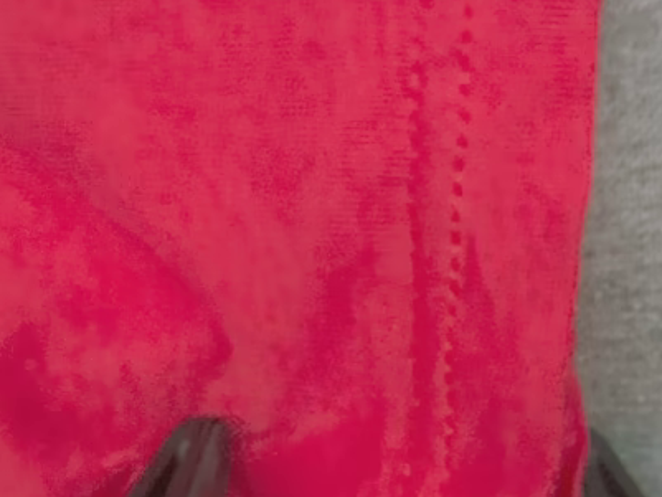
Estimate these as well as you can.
[request] What's the z-distance of the surface at <364, 47> from the camera?
A. 3.7 inches
B. 5.8 inches
[reply] A
[request] Depth estimate for the surface at <80, 440>, please.
A. 8.5 inches
B. 1.0 inches
C. 4.2 inches
D. 2.0 inches
[reply] C
[request] How far away from the viewer does the surface at <314, 293> sit?
A. 3.8 inches
B. 7.0 inches
[reply] A
[request] how far away is the bunched red hem at <438, 274> from the camera in this shot
A. 2.4 inches
B. 3.6 inches
[reply] B
[request] How far from the camera would you say the surface at <388, 203> is?
A. 0.8 inches
B. 3.7 inches
C. 1.7 inches
[reply] B
[request] For this image, determine the depth of the surface at <47, 222>.
A. 7.9 inches
B. 1.3 inches
C. 2.4 inches
D. 4.3 inches
[reply] D
[request] What's the z-distance of the surface at <162, 184> from the camera?
A. 4.1 inches
B. 8.0 inches
C. 5.7 inches
[reply] A
